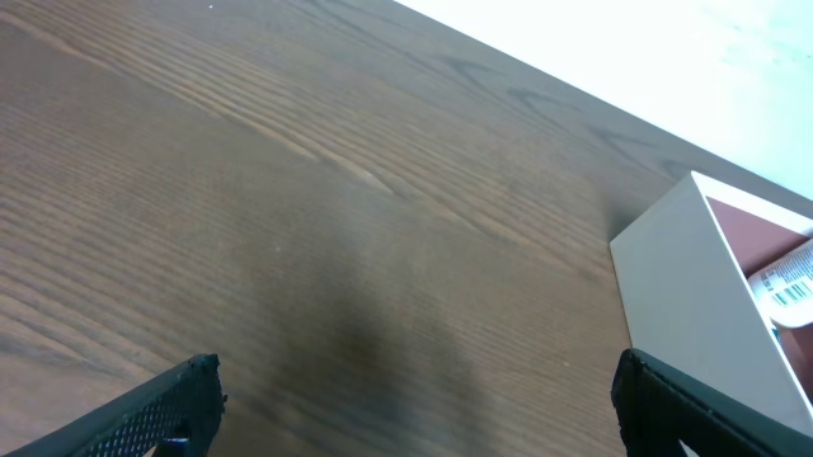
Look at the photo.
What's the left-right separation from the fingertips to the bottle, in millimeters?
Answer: 289 mm to the right
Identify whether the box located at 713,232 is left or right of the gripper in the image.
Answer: right
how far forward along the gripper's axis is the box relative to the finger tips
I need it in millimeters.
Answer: 161 mm
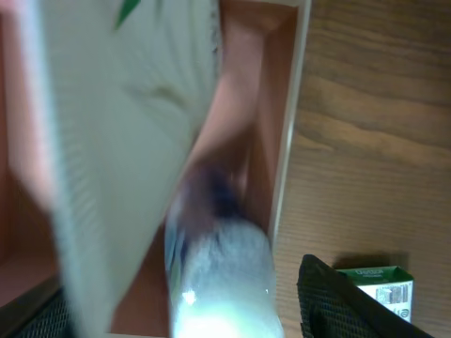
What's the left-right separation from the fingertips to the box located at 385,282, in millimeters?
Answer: 143 mm to the right
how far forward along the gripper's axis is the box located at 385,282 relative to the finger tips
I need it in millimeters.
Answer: 104 mm
